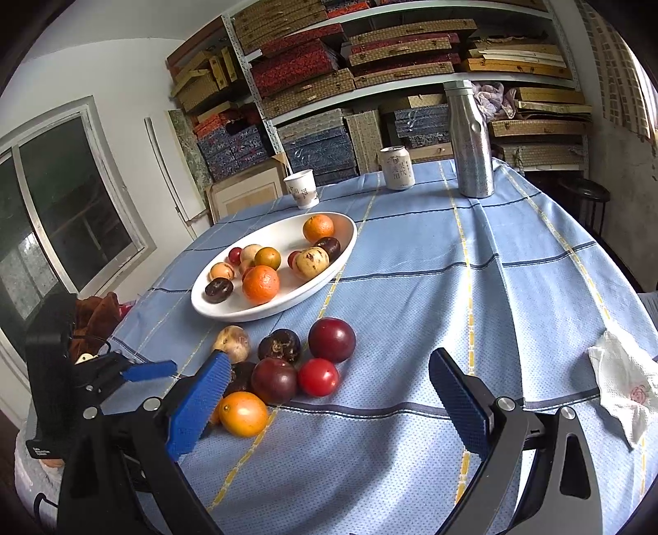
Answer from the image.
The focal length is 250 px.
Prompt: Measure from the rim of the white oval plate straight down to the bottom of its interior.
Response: 30 mm.

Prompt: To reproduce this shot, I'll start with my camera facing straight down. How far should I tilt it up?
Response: 59°.

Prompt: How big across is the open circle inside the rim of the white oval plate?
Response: 234 mm.

